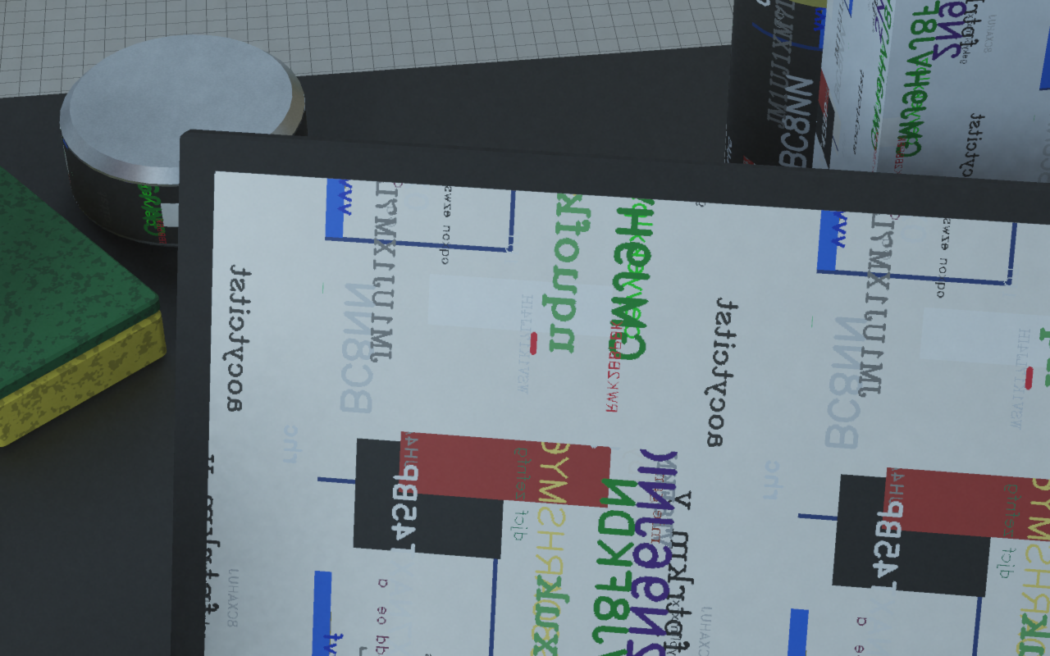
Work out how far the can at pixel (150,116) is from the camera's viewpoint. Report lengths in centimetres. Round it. Around 82 centimeters.
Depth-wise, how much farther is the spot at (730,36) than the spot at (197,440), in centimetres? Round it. Around 150 centimeters.
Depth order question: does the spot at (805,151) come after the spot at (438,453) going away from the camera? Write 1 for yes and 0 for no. 1
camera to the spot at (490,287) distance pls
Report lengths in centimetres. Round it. Around 59 centimeters.
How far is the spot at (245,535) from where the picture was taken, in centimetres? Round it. Around 61 centimeters.
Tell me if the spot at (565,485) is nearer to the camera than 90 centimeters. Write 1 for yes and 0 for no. 1
